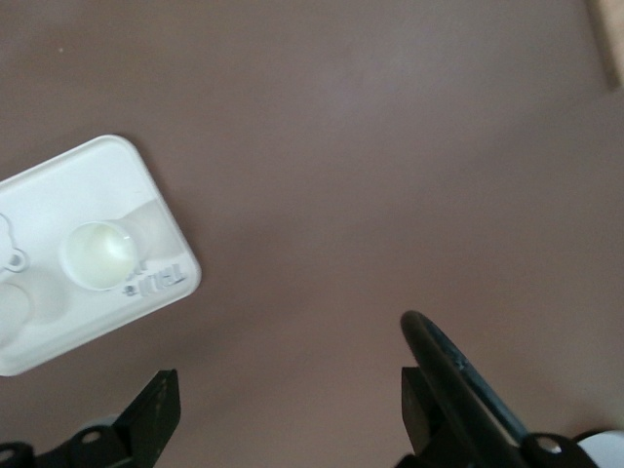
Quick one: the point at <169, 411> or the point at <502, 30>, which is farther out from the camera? The point at <502, 30> lies farther out.
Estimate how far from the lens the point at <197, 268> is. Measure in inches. I'd estimate 19.3 in.
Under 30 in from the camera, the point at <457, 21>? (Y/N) Y
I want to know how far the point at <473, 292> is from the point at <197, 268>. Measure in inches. I'd say 15.0 in.
